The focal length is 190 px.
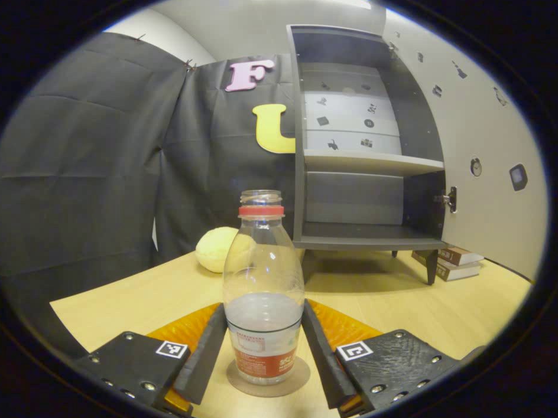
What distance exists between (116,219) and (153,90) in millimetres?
878

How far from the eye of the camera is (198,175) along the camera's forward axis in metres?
0.910

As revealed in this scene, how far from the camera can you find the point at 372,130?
62.1 centimetres

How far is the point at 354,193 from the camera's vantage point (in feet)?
2.082

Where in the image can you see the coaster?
[270, 389]

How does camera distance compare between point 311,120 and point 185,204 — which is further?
point 185,204

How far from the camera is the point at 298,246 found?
39.6 centimetres

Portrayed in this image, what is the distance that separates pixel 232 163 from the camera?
0.896m

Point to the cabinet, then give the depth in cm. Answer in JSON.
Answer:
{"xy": [367, 156], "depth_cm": 36.0}

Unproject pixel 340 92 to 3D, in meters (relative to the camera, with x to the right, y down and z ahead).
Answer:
(0.274, -0.568, 0.637)

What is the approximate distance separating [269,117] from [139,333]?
3.458ft

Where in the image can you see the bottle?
(262, 291)

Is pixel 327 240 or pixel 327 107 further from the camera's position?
pixel 327 107

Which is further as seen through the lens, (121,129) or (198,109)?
(198,109)

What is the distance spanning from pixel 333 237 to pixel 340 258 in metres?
0.279

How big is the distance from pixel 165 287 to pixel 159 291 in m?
0.032

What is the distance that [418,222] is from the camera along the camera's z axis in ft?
1.608

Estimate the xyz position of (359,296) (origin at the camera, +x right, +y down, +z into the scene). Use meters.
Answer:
(0.198, 0.239, 0.384)

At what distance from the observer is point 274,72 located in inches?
34.59

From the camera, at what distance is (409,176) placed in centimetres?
54.5
